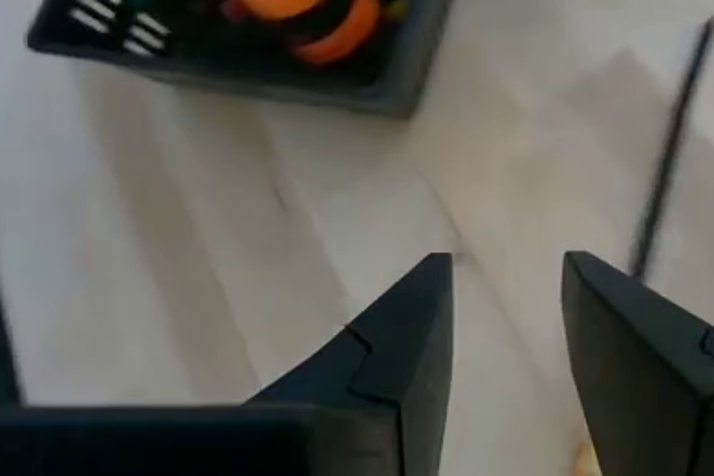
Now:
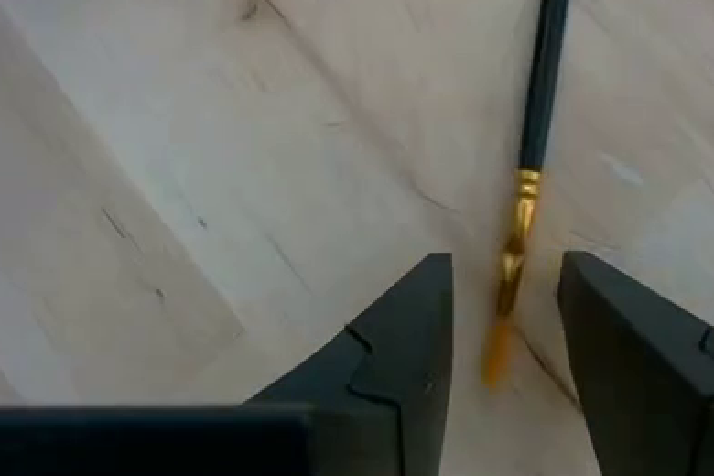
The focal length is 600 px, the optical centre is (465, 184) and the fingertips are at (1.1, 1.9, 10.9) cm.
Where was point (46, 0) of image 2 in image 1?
[341, 231]
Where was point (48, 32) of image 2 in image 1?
[339, 245]
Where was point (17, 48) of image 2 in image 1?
[320, 255]
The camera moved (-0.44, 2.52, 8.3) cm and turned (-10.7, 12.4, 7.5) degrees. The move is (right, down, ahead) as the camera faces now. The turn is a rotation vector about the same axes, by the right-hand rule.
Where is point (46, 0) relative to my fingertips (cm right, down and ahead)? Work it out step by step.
In image 1: (341, 231)
Lens distortion: small
Without the rotation = (341, 231) rotated by (10.7, -12.4, -7.5) degrees = (197, 144)
Parallax in x = 197 - 46 = 151 px
Pixels from centre = 197 - 465 = -268 px
Depth = (focal length × move right - pixels from centre × move ahead) / parallax = (600 × (-0.44) - (-268) × 8.3) / 151 = (-264 - (-2224.4)) / 151 = 1960.4 / 151 = 13.0 cm
Right of the camera = (x - centre x) × depth / focal length = (46 - 465) × 13.0 / 600 = -9.1 cm
Down from the camera = (y - centre y) × depth / focal length = (0 - 184) × 13.0 / 600 = -4.0 cm
From the fingertips = (right, down, depth) - fingertips = (-9.1, -4.0, 13.0) - (1.1, 1.9, 10.9) = (-10.2, -5.9, 2.1) cm
Would closing now pinch that exact spot? no
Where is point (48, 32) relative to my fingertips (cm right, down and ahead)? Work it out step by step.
In image 1: (339, 245)
Lens distortion: small
Without the rotation = (339, 245) rotated by (10.7, -12.4, -7.5) degrees = (198, 159)
Parallax in x = 198 - 48 = 150 px
Pixels from centre = 198 - 465 = -267 px
Depth = (focal length × move right - pixels from centre × move ahead) / parallax = (600 × (-0.44) - (-267) × 8.3) / 150 = (-264 - (-2216.1)) / 150 = 1952.1 / 150 = 13.0 cm
Right of the camera = (x - centre x) × depth / focal length = (48 - 465) × 13.0 / 600 = -9.0 cm
Down from the camera = (y - centre y) × depth / focal length = (32 - 184) × 13.0 / 600 = -3.3 cm
From the fingertips = (right, down, depth) - fingertips = (-9.0, -3.3, 13.0) - (1.1, 1.9, 10.9) = (-10.1, -5.2, 2.1) cm
Would closing now pinch that exact spot? no
